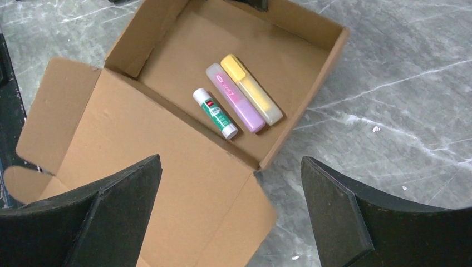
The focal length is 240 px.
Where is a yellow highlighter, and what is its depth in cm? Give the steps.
Location: (262, 103)
Endpoints: (225, 56), (277, 121)
Size in the image = √((277 − 225)² + (121 − 56)²) = 83 px
Actual size ≈ 11.9 cm
Depth = focal length × actual size / size in the image = 240 × 11.9 / 83 = 34.4 cm
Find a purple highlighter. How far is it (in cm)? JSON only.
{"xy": [250, 116], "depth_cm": 31.8}
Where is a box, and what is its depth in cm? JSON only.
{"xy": [115, 114], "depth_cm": 31.9}
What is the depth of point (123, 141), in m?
0.313
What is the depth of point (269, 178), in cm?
31.3
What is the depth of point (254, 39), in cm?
36.4
